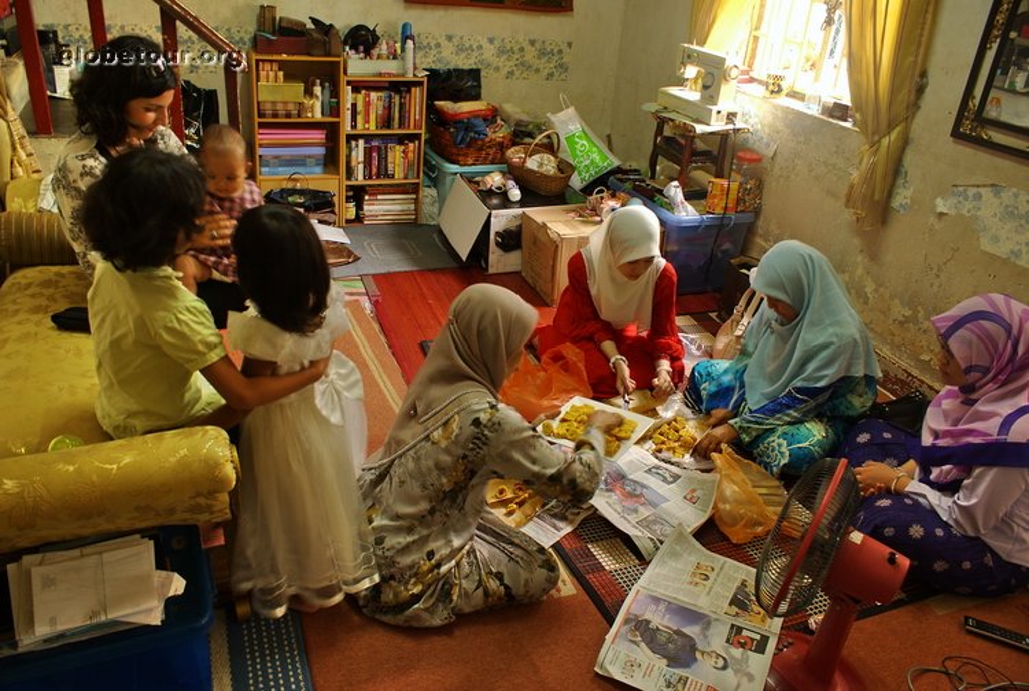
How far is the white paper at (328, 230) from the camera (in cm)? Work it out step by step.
Endpoints: (311, 220), (350, 243)
Physical size: about 23.7 cm
Apparent size = sqrt((350 - 311)^2 + (243 - 220)^2) = 45 px
Focal length: about 810 px
Distance from the camera = focal length * physical size / apparent size = 810 * 23.7 / 45 = 426.6 cm
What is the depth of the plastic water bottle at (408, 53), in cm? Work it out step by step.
Endpoints: (408, 36), (408, 77)
Physical size: about 22.9 cm
Apparent size = 77 - 36 = 41 px
Distance from the camera = focal length * physical size / apparent size = 810 * 22.9 / 41 = 452.4 cm
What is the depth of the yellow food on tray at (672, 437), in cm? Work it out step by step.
Endpoints: (650, 437), (700, 437)
Physical size: about 17.6 cm
Apparent size = 700 - 650 = 50 px
Distance from the camera = focal length * physical size / apparent size = 810 * 17.6 / 50 = 285.1 cm
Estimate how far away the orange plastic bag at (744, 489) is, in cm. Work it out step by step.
Endpoints: (730, 448), (730, 541)
Physical size: about 29.4 cm
Apparent size = 541 - 448 = 93 px
Distance from the camera = focal length * physical size / apparent size = 810 * 29.4 / 93 = 256.1 cm
